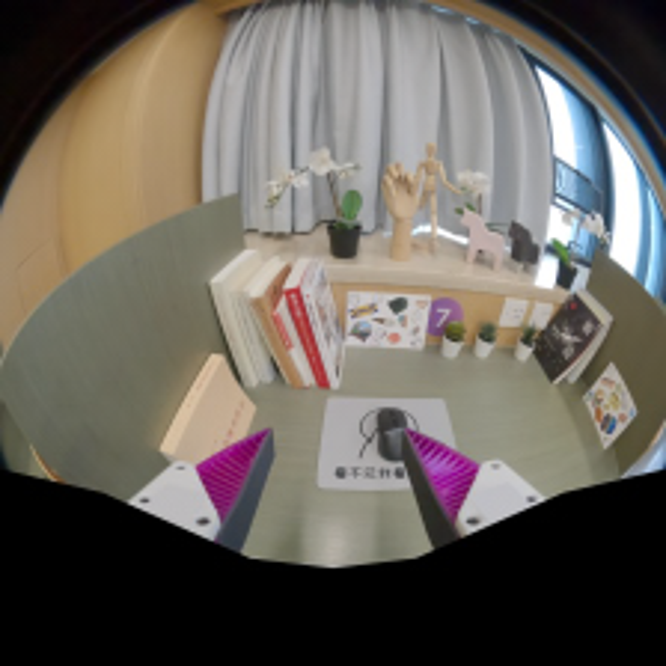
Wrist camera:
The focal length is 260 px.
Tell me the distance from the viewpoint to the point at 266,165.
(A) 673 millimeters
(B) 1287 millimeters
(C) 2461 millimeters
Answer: A
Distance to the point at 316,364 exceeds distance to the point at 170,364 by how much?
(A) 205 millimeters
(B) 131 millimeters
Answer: A
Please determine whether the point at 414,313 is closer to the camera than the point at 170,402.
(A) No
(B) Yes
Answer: A
